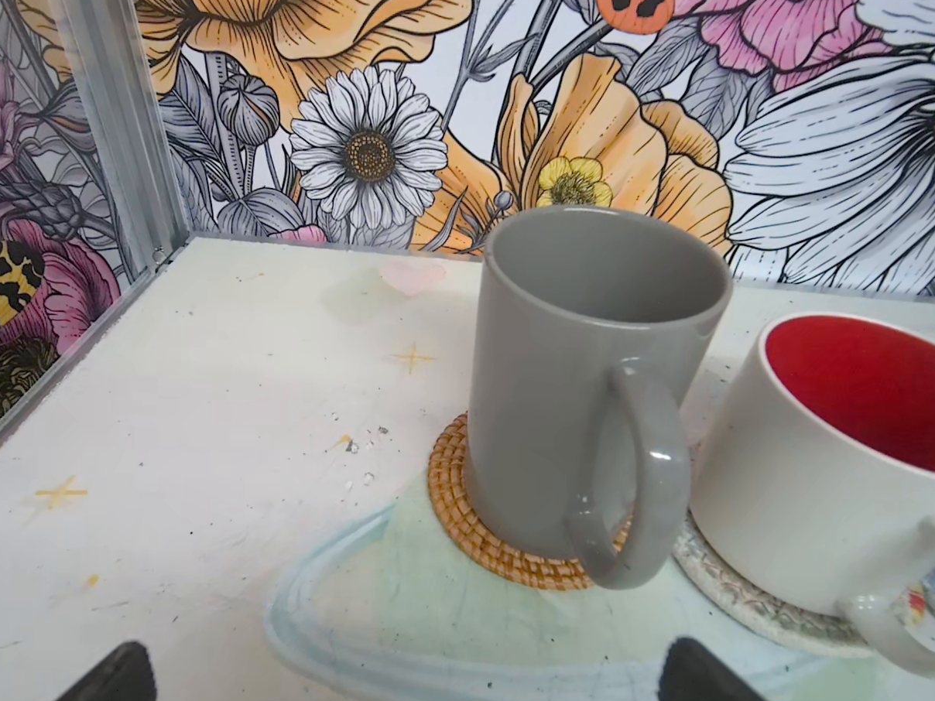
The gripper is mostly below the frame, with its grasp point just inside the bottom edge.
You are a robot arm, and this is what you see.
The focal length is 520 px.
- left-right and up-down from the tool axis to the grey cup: Right 5.5 cm / up 1.7 cm
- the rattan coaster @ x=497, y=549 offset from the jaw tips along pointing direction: 10.8 cm
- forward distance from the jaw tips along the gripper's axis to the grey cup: 7.8 cm
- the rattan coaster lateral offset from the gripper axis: Right 4.0 cm
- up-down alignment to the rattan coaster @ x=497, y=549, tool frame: Down 7.5 cm
